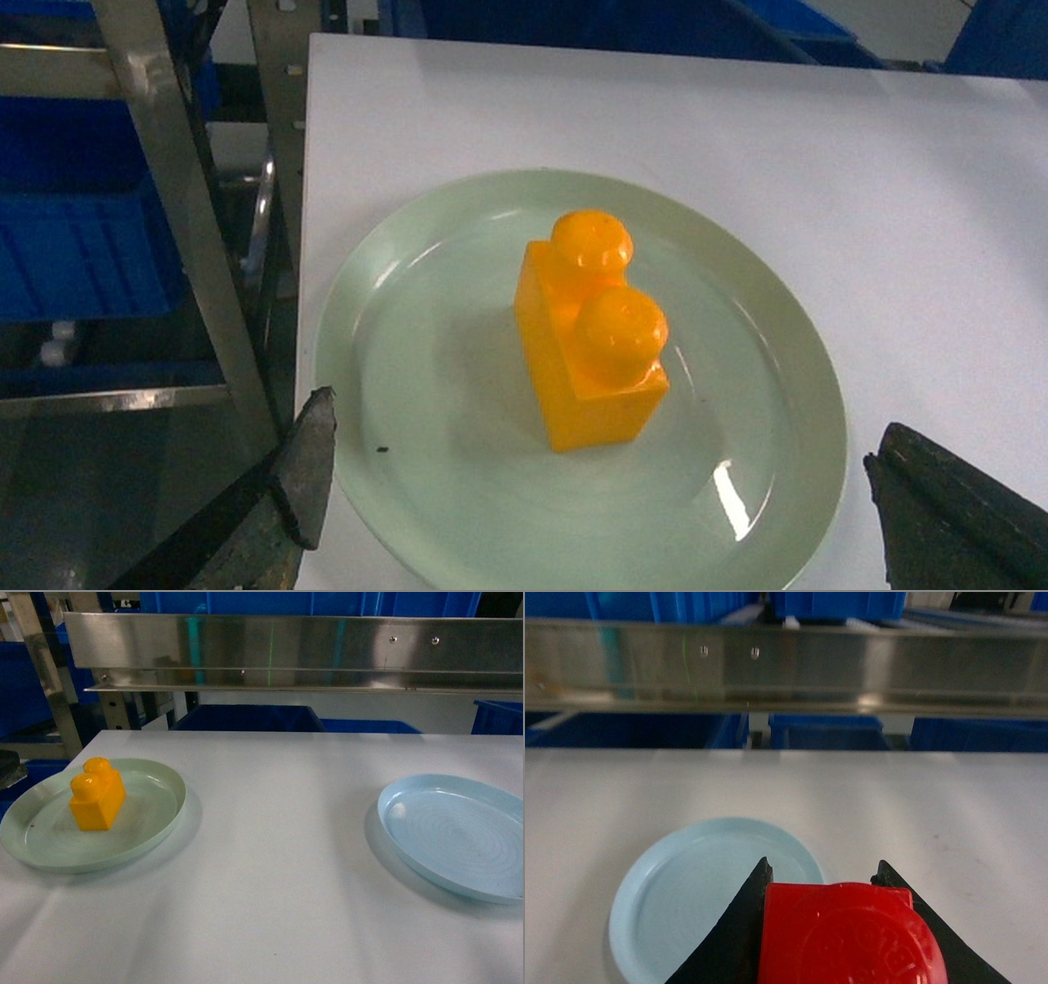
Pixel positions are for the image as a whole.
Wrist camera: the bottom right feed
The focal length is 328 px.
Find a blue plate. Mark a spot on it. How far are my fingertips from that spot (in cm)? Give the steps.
Where the fingertips would meet: at (822, 869), depth ≈ 10.1 cm
Blue plate: at (681, 902), depth ≈ 29.8 cm
Forward = object depth - fingertip depth = 29.8 - 10.1 = 19.7 cm
Right of the fingertips ≈ -11.1 cm
Down from the fingertips ≈ 7.6 cm
Total distance = √(forward² + right² + down²) = √(19.7² + (-11.1)² + 7.6²) = 23.9 cm
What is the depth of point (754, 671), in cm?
37.9
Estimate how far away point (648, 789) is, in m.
0.418
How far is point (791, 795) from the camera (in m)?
0.421
